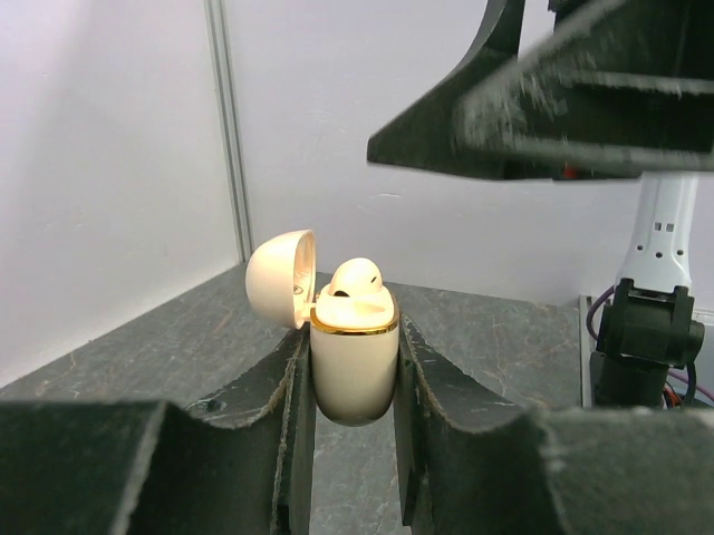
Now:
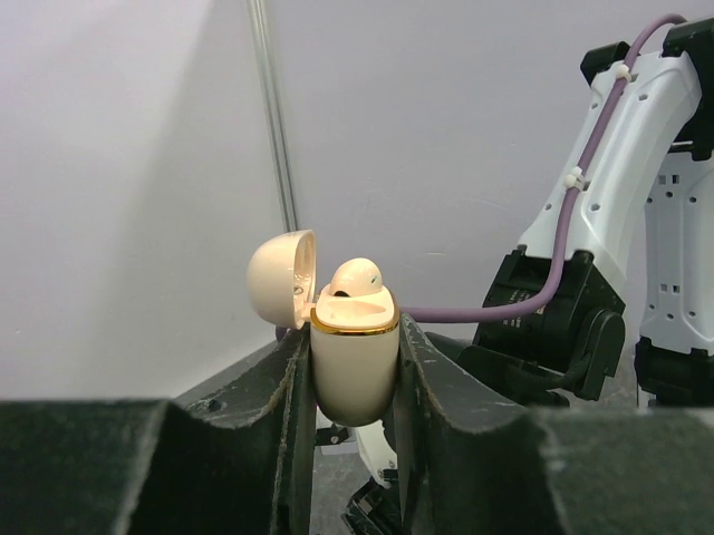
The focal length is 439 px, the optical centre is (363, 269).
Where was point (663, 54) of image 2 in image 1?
out of view
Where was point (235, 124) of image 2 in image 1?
[169, 27]
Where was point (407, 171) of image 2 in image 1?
[366, 102]
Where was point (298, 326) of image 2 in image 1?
on the gripper
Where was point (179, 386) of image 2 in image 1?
[103, 326]
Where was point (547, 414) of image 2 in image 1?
on the gripper
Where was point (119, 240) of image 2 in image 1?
[22, 154]
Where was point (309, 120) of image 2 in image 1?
[257, 33]
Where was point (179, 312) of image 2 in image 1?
[101, 244]
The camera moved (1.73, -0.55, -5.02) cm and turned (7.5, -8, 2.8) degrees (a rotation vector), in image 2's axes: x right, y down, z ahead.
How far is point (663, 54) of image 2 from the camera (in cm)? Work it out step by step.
Same point in image 1: out of view, so can't triangulate
Depth by eye: about 30.6 cm
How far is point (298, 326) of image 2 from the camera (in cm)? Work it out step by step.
Same point in image 1: it moves with the camera, so can't triangulate
Depth by eye: about 12.3 cm
